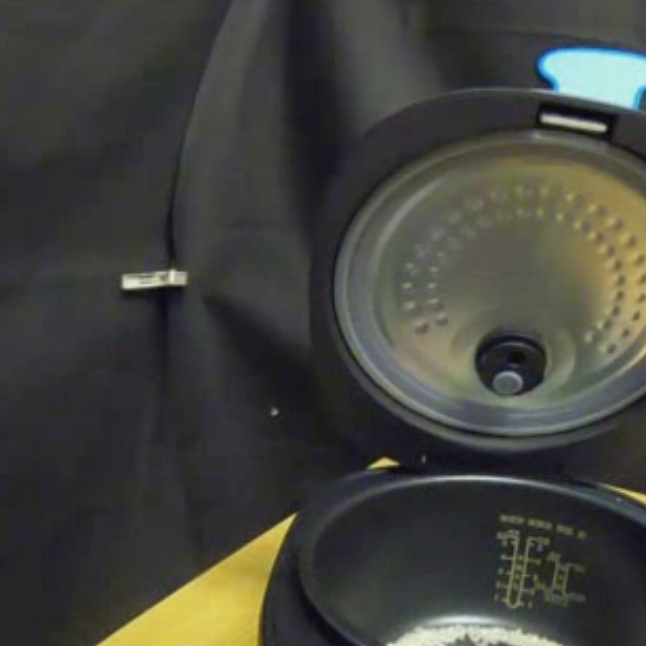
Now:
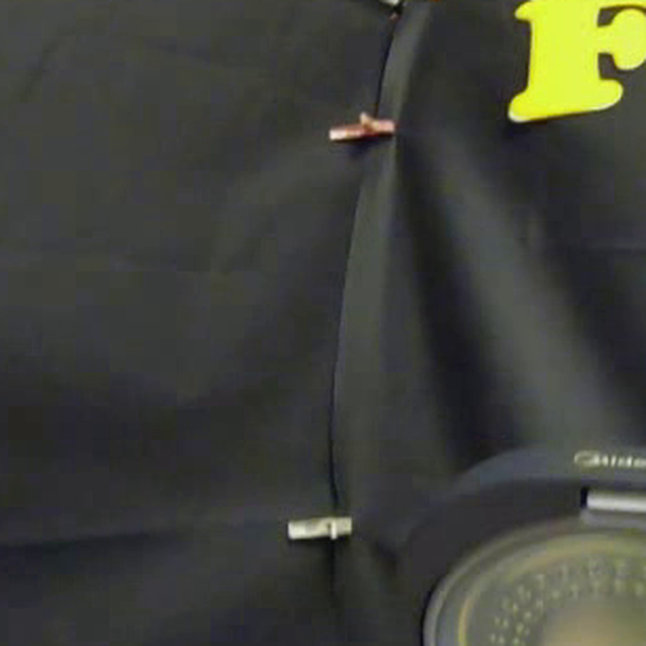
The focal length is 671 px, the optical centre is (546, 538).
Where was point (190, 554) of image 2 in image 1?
[24, 313]
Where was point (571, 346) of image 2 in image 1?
hidden
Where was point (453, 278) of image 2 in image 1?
[322, 48]
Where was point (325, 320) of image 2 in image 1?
[183, 86]
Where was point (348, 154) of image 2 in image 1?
out of view
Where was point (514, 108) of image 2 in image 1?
out of view
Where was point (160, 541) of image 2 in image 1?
out of view
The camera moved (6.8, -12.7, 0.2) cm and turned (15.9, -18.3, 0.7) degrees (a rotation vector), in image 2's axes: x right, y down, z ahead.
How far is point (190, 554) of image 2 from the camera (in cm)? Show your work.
Same point in image 1: (24, 313)
Lens distortion: too large to triangulate
Depth ≈ 79.8 cm
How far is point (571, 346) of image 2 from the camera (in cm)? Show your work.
Same point in image 1: hidden, so can't triangulate
Depth ≈ 88.0 cm
